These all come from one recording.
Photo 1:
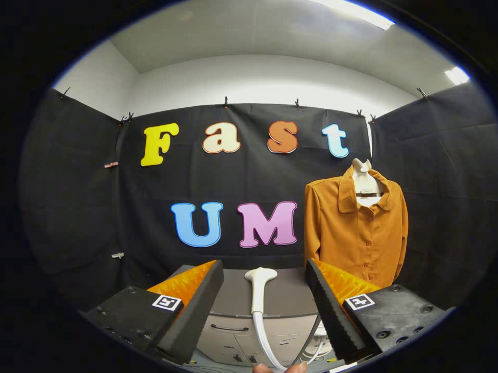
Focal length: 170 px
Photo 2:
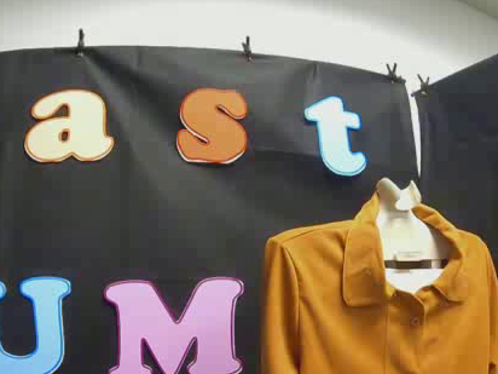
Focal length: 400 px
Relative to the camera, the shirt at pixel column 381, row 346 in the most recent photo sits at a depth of 47.3 cm.
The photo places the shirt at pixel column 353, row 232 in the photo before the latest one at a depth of 43.2 cm.
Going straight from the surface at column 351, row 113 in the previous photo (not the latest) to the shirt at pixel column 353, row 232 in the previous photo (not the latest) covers 120.9 cm.
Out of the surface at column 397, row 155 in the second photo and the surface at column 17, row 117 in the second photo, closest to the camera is the surface at column 17, row 117 in the second photo.
